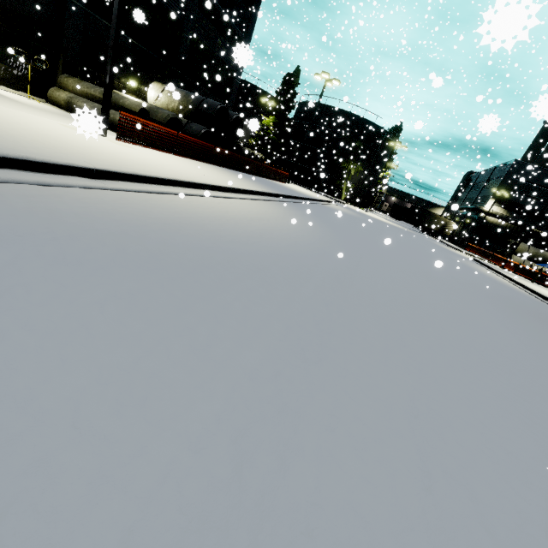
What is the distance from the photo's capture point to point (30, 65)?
41.8ft

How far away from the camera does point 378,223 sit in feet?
91.0

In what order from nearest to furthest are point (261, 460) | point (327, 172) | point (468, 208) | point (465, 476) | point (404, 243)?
point (261, 460)
point (465, 476)
point (404, 243)
point (327, 172)
point (468, 208)

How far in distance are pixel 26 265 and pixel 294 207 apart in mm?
11739

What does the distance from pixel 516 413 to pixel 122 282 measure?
14.0ft

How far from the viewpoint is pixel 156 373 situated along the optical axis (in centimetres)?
173

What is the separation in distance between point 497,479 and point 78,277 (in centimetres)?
360

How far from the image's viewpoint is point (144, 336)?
6.53ft

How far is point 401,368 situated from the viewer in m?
2.89

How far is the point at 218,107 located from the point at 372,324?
62.0 feet

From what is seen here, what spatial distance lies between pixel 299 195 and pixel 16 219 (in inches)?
632

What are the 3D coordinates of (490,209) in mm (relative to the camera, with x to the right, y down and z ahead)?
(34152, -10212, 43281)

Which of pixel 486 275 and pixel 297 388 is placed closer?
pixel 297 388

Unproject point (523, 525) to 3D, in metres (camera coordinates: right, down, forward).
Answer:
(1.55, 1.56, 1.70)

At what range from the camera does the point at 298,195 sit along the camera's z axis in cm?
1733

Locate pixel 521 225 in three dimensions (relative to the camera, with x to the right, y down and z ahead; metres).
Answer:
(38.73, -7.56, 42.81)

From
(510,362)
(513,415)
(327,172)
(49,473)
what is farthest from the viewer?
(327,172)

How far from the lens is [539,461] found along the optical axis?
2.30 metres

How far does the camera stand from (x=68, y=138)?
6.72 m

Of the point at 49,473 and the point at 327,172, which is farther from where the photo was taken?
the point at 327,172

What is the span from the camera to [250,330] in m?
2.55

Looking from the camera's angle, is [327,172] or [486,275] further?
[327,172]

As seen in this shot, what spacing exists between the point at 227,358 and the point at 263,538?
1085mm
